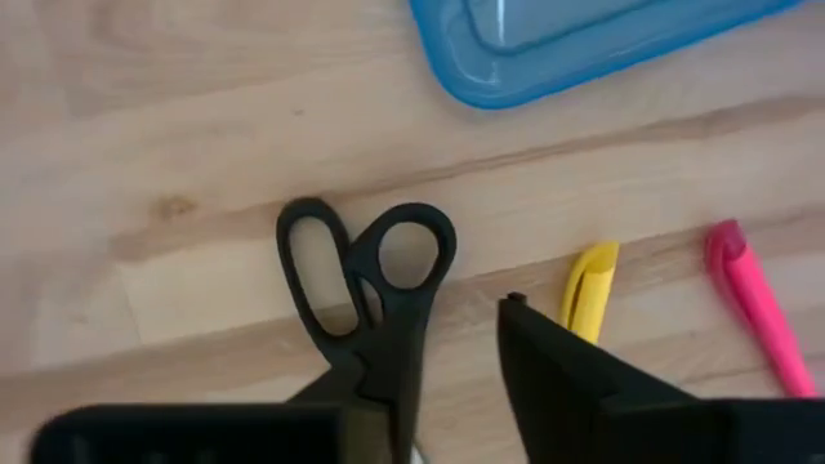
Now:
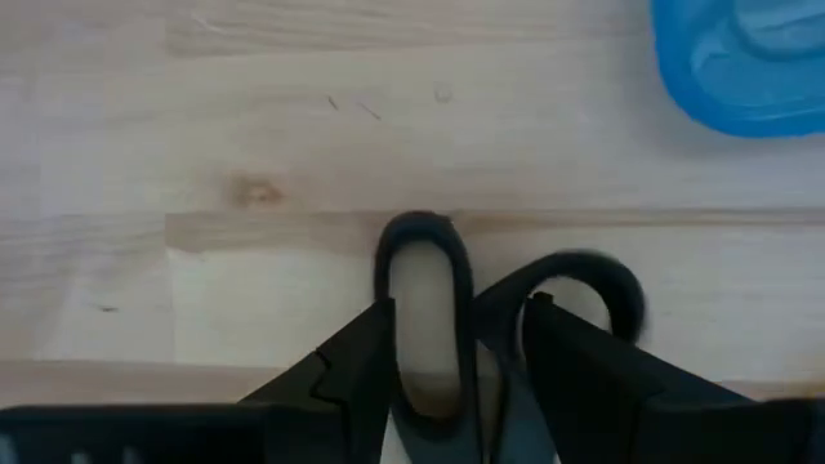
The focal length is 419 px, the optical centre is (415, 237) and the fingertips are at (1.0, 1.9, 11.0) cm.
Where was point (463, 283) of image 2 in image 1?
[340, 241]
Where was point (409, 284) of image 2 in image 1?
[304, 250]
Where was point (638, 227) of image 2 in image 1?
[443, 179]
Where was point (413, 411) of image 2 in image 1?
[328, 335]
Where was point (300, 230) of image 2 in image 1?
[216, 227]
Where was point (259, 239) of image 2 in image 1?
[187, 240]
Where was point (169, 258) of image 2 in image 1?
[119, 269]
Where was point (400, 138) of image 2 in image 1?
[273, 148]
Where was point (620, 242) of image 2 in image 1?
[434, 192]
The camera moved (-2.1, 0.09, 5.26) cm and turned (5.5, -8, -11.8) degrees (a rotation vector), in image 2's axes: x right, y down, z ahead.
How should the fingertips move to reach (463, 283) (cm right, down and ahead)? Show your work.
Match in image 1: (340, 241)
Lens distortion: small
Corrected for the turn = (340, 241) rotated by (-5.5, 8, 11.8) degrees = (395, 271)
Shift in x = 395 − 463 = -68 px
Pixels from centre = 395 − 415 = -20 px
Depth = (focal length × move right − pixels from centre × move ahead) / shift = (419 × (-2.1) − (-20) × 5.26) / (-68) = (-879.9 − (-105.2)) / (-68) = -774.7 / (-68) = 11.4 cm
Right of the camera = (x − centre x) × depth / focal length = (463 − 415) × 11.4 / 419 = 1.3 cm
Down from the camera = (y − centre y) × depth / focal length = (283 − 237) × 11.4 / 419 = 1.3 cm
Offset = (right, down, depth) − fingertips = (1.3, 1.3, 11.4) − (1.0, 1.9, 11.0) = (0.3, -0.6, 0.4) cm
Between the fingers? maybe
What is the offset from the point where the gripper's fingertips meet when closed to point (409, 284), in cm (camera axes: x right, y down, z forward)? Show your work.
Match in image 1: (304, 250)
Lens distortion: small
Corrected for the turn = (304, 250) rotated by (-5.5, 8, 11.8) degrees = (360, 273)
Shift in x = 360 − 409 = -49 px
Pixels from centre = 360 − 415 = -55 px
Depth = (focal length × move right − pixels from centre × move ahead) / shift = (419 × (-2.1) − (-55) × 5.26) / (-49) = (-879.9 − (-289.3)) / (-49) = -590.6 / (-49) = 12.1 cm
Right of the camera = (x − centre x) × depth / focal length = (409 − 415) × 12.1 / 419 = -0.2 cm
Down from the camera = (y − centre y) × depth / focal length = (284 − 237) × 12.1 / 419 = 1.4 cm
Offset = (right, down, depth) − fingertips = (-0.2, 1.4, 12.1) − (1.0, 1.9, 11.0) = (-1.2, -0.5, 1.1) cm
Between the fingers? maybe
